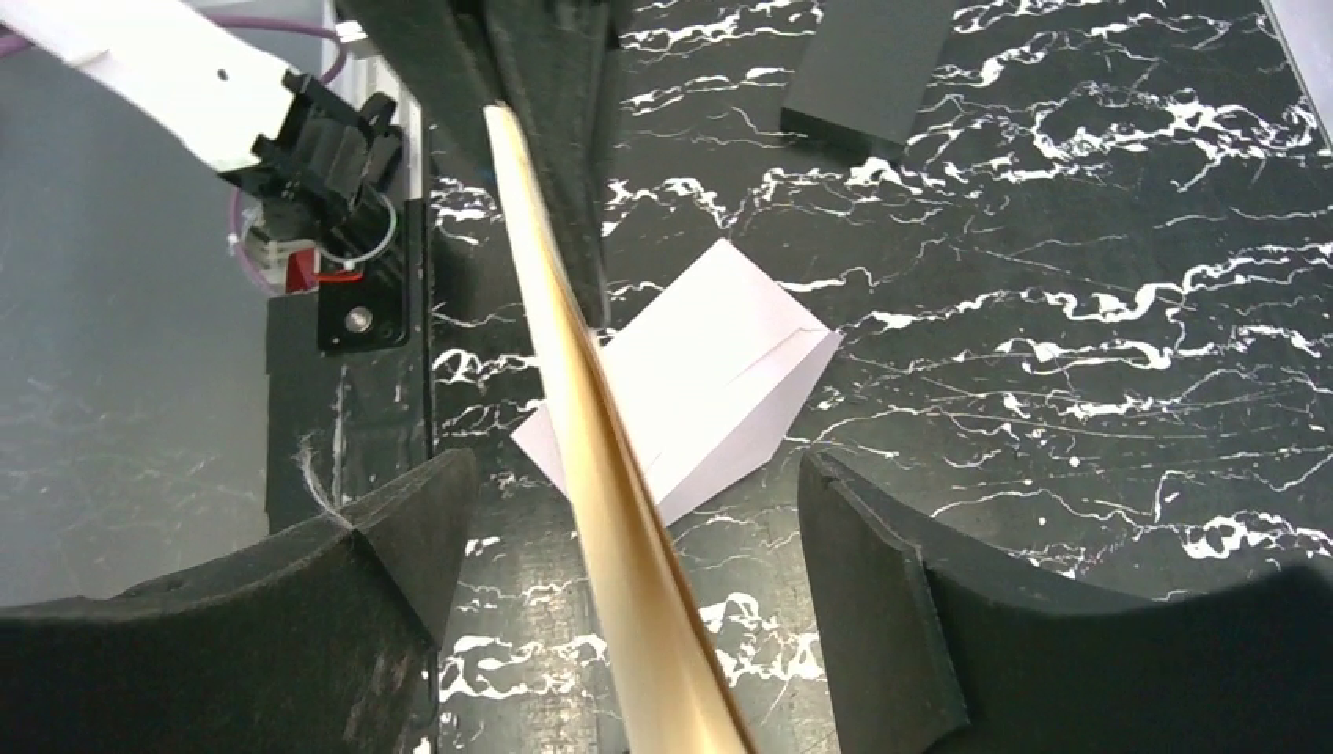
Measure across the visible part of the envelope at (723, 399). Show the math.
Real size ~ 14.2 cm
Endpoints: (641, 314), (774, 452)
Size in pixels = sqrt((774 - 641)**2 + (452 - 314)**2) = 192 px
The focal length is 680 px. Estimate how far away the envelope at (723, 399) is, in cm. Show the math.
Depth = focal length * real size / size in pixels = 680 * 14.2 / 192 = 50.3 cm
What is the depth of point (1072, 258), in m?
0.506
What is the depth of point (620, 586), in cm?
14.3
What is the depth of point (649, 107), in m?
0.567
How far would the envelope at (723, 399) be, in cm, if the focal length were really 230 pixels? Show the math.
Depth = focal length * real size / size in pixels = 230 * 14.2 / 192 = 17.0 cm
